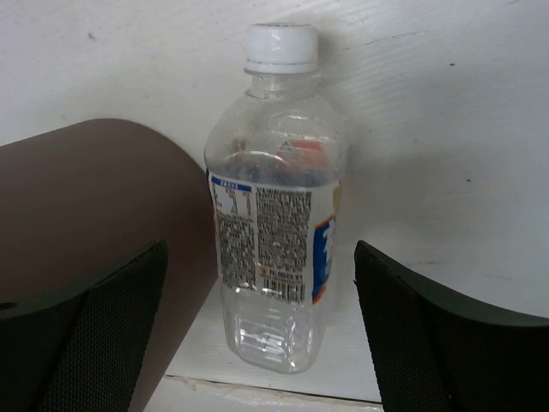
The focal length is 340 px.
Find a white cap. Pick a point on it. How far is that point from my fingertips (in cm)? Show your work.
Where the fingertips would meet: pixel (260, 248), depth ≈ 14.9 cm
White cap: pixel (279, 47), depth ≈ 13.5 cm
Ahead = object depth - fingertip depth = 13.5 - 14.9 = -1.4 cm
Right of the fingertips ≈ 0.8 cm
Down from the fingertips ≈ -8.2 cm
Straight-line distance = √(ahead² + right² + down²) = √((-1.4)² + 0.8² + (-8.2)²) = 8.4 cm
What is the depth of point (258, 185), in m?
0.15
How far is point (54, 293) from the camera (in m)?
0.09
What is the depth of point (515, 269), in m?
0.19
